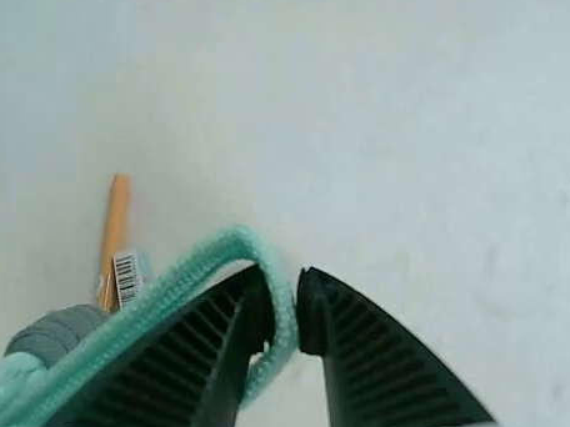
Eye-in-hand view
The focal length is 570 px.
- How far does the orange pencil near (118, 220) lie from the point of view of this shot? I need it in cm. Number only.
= 33.4
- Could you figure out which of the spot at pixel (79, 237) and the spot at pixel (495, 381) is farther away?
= spot at pixel (79, 237)
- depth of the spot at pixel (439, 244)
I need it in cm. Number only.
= 31.1
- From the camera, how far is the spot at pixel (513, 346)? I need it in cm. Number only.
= 29.5
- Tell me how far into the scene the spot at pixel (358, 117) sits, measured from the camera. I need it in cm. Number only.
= 33.2
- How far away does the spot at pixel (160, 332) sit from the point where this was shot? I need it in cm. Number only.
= 10.8
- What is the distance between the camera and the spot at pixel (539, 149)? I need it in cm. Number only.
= 31.1
